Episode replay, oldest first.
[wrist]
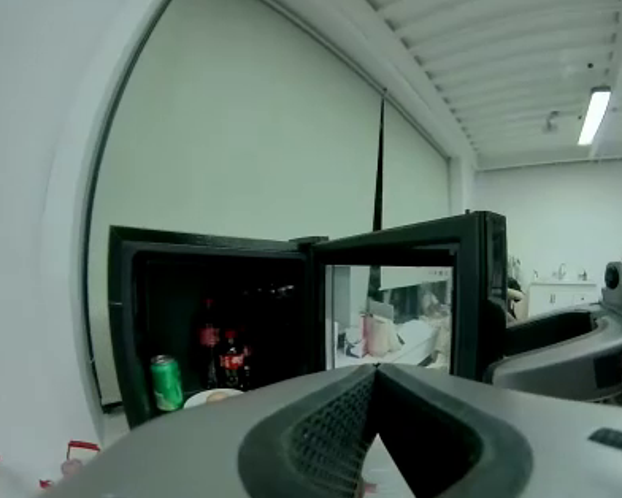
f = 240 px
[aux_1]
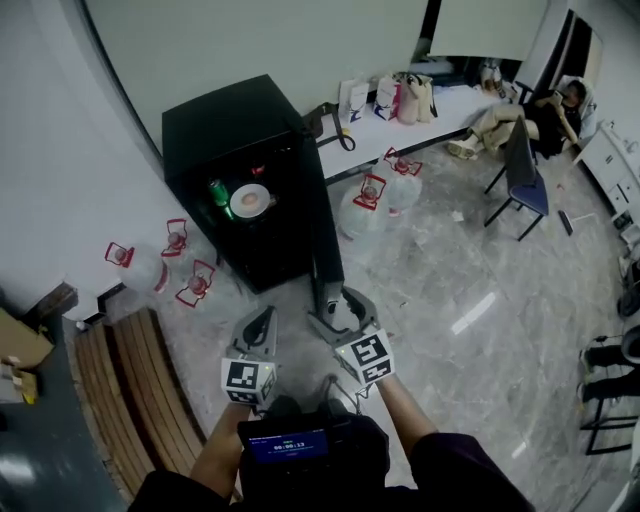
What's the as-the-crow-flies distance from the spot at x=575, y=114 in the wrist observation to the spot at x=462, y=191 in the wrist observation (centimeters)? 200
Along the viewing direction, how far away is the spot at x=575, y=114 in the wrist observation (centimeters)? 165
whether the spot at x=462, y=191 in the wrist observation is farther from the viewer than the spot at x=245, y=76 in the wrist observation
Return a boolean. True
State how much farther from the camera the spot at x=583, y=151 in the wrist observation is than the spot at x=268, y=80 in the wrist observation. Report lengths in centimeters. 92
